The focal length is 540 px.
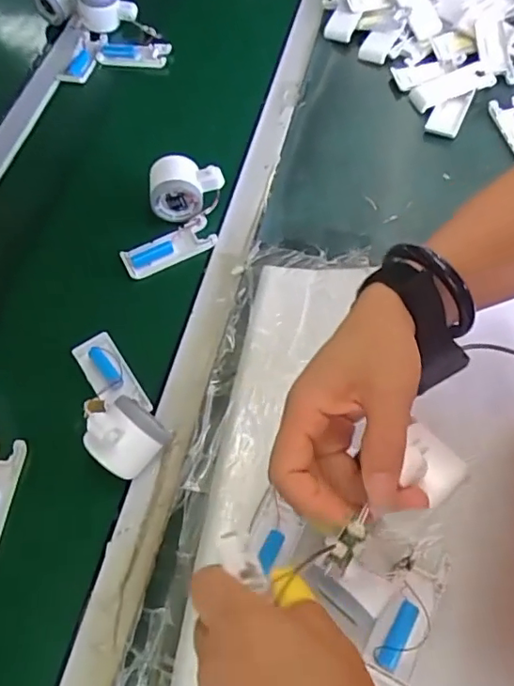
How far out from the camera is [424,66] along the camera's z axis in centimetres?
73.8

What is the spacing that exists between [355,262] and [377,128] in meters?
0.223

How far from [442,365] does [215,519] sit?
23.8 cm

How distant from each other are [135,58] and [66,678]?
0.756 meters

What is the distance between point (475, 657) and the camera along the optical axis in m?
0.408

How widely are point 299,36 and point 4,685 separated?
0.878 meters

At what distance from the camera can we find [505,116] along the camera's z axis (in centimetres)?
68.3

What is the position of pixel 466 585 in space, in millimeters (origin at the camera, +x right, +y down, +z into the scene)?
(166, 192, 427)

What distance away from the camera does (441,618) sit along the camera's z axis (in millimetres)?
419

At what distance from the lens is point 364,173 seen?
65.8 centimetres

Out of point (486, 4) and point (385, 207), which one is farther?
point (486, 4)

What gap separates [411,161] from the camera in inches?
26.43

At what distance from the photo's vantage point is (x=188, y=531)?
47.1 cm

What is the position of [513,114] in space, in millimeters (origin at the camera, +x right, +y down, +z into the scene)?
(324, -289, 683)

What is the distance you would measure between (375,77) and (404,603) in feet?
2.153

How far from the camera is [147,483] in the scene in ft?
1.619

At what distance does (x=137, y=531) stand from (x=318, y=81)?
607 millimetres

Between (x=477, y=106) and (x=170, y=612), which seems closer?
(x=170, y=612)

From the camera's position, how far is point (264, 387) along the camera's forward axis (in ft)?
1.698

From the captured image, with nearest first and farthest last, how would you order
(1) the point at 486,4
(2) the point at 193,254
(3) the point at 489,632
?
(3) the point at 489,632 < (2) the point at 193,254 < (1) the point at 486,4

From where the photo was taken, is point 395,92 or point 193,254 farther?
point 395,92

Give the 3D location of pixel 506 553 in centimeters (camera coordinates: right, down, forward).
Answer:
(20.1, 16.9, 43.4)

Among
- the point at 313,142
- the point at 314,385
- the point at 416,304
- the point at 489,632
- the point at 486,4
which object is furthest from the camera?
the point at 486,4
